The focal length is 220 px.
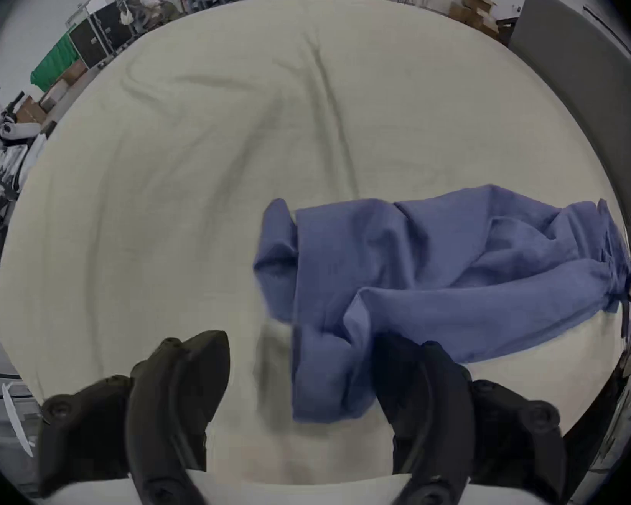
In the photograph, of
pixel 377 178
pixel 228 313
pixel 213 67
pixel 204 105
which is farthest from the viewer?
pixel 213 67

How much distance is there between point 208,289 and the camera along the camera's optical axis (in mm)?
148

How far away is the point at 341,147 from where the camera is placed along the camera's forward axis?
18.3 centimetres

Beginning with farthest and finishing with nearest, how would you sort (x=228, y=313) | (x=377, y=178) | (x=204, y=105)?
(x=204, y=105) → (x=377, y=178) → (x=228, y=313)

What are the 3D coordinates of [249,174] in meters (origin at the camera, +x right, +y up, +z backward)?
(-0.056, 0.067, -0.174)

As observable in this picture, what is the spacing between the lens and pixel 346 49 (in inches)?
9.83

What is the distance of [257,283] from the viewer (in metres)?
0.15

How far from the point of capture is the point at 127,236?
0.16 m

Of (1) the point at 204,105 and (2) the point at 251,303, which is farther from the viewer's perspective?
(1) the point at 204,105

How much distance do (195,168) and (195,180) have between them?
0.01m

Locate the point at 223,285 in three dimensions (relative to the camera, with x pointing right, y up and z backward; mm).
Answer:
(-67, -25, -149)

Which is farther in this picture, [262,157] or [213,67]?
[213,67]

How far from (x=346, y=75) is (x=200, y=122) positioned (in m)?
0.19

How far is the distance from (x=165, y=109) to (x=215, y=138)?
0.430 feet

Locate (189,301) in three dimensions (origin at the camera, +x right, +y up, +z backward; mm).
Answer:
(-94, -39, -145)

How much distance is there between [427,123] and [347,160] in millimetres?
120

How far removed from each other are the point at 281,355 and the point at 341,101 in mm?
252

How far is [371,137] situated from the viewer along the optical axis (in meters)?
0.19

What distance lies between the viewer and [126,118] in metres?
0.21

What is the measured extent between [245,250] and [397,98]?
0.25 m

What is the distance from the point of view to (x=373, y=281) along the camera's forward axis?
14.0cm

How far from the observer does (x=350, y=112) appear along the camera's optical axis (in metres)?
0.20

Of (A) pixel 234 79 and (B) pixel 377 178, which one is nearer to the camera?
(B) pixel 377 178
